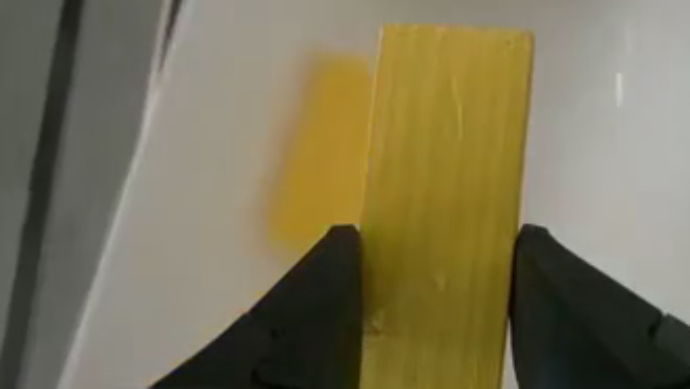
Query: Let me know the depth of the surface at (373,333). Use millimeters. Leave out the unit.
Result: 103
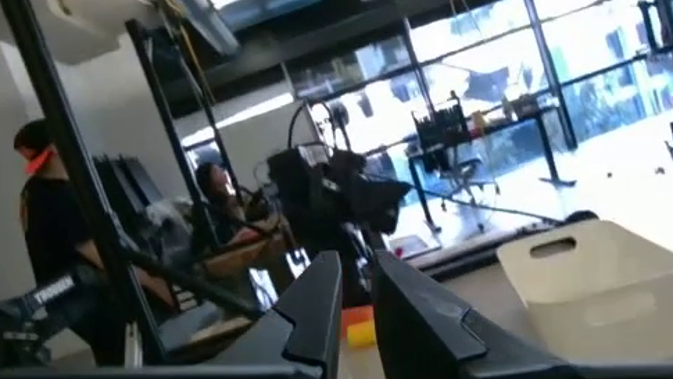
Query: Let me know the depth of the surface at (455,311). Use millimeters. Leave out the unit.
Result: 73
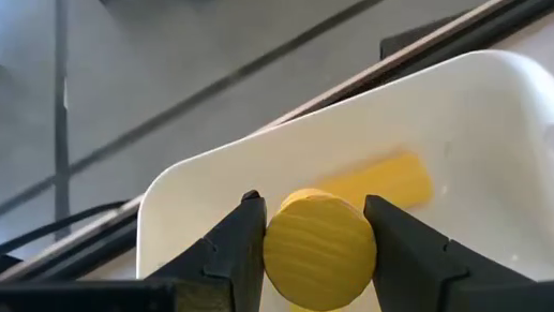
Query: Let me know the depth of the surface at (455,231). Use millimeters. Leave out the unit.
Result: 197
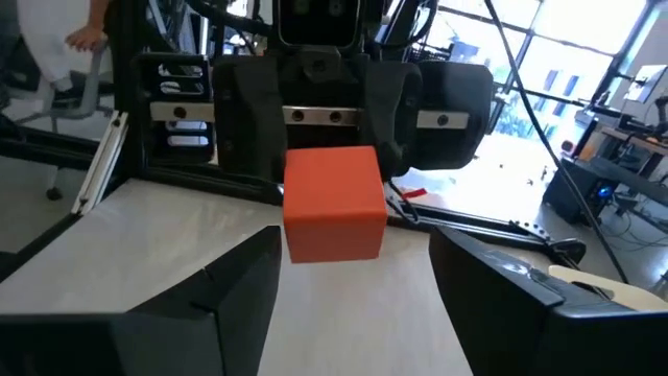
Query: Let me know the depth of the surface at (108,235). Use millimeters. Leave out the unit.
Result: 402
